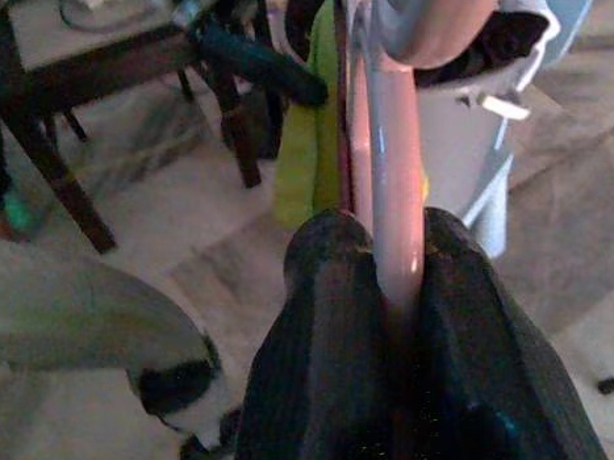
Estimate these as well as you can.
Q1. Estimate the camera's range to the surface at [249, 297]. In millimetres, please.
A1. approx. 1109 millimetres

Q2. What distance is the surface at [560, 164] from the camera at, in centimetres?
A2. approx. 118.1 centimetres

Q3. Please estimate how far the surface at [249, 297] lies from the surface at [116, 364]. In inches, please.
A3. approx. 22.2 inches

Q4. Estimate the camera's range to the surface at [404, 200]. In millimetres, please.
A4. approx. 69 millimetres

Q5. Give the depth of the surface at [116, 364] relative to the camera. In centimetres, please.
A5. approx. 55.0 centimetres

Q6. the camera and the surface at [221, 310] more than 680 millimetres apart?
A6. yes

